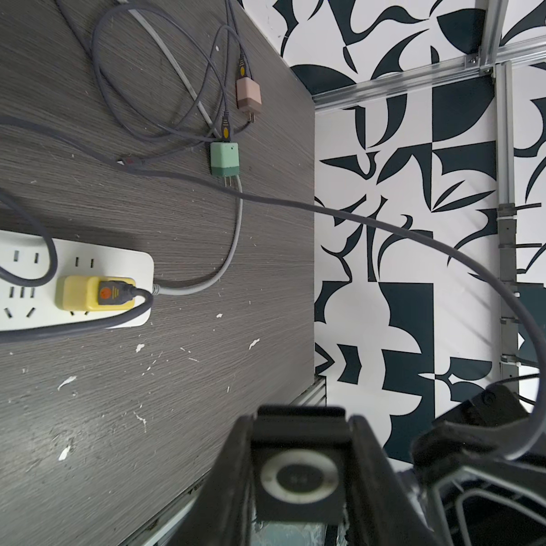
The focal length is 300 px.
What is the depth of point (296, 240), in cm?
73.4
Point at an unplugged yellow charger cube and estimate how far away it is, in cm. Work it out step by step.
Pixel: (85, 292)
Edges: (95, 310), (96, 276)
Size in the image = √((96 − 95)² + (310 − 276)²) = 34 px
True size ≈ 2.5 cm
Depth = focal length × true size ÷ size in the image = 300 × 2.5 ÷ 34 = 22.1 cm
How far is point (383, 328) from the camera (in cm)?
80.6
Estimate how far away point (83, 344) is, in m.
0.29
